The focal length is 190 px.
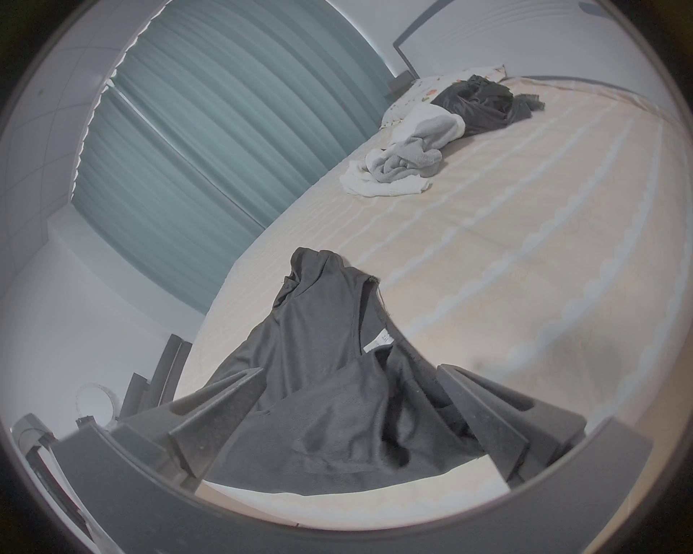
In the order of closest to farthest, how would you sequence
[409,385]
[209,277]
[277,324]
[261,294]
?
[409,385] < [277,324] < [261,294] < [209,277]

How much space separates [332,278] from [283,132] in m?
1.52

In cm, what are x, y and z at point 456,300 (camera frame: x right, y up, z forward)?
(10.6, -2.3, 16.4)

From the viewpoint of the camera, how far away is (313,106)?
3.707 ft

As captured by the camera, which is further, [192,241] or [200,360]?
[192,241]

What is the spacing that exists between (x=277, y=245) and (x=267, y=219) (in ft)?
3.40

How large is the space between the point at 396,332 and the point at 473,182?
0.831 ft

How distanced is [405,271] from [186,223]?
2132 millimetres

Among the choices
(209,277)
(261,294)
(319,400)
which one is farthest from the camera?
(209,277)

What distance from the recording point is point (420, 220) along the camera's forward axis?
265 mm

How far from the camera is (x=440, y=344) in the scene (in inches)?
5.95

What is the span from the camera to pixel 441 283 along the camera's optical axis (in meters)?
0.19

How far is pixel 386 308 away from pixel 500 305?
0.394 feet

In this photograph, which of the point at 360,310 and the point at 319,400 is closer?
the point at 319,400

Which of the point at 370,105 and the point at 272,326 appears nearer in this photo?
the point at 272,326

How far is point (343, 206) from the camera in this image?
1.687ft

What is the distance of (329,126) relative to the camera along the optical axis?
124.4cm

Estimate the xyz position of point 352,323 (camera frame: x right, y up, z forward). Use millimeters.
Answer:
(7, -58, 228)

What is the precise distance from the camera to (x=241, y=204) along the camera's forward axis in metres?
1.49

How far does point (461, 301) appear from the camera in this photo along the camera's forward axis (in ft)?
0.52

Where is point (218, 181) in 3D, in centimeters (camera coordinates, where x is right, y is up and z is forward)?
(-111.0, 82.8, 133.1)

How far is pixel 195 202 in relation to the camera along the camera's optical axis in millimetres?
1381

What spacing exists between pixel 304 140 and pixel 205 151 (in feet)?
2.81
